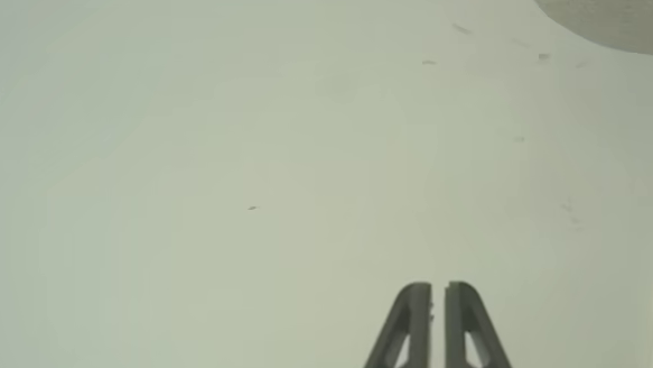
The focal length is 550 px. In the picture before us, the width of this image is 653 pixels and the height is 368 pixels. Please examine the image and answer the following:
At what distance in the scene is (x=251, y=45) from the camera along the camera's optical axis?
2.002 ft

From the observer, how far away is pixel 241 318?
0.698m

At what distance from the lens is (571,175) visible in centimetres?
60.3

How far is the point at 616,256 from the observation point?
24.48 inches

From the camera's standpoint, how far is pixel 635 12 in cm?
29.0

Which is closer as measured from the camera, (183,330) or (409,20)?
(409,20)

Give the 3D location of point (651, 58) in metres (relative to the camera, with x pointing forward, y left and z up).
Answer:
(0.562, -0.353, 0.144)

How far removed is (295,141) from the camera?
0.632 metres

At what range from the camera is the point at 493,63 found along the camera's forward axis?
584 mm

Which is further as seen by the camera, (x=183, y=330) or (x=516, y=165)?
(x=183, y=330)

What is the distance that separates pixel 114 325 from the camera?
2.338 ft

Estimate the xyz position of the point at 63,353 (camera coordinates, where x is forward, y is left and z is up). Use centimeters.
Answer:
(72.7, 32.0, -21.1)

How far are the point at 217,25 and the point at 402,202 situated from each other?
0.257 metres

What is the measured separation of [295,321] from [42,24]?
0.397 m

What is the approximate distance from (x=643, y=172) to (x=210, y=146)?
0.495 m

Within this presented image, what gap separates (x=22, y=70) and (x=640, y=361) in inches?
31.60

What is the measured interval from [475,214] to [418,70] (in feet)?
0.572

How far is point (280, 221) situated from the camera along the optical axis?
659mm

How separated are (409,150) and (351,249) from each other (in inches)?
5.42

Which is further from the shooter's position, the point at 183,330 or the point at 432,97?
the point at 183,330

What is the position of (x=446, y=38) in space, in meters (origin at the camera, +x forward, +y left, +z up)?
(0.584, -0.126, 0.152)
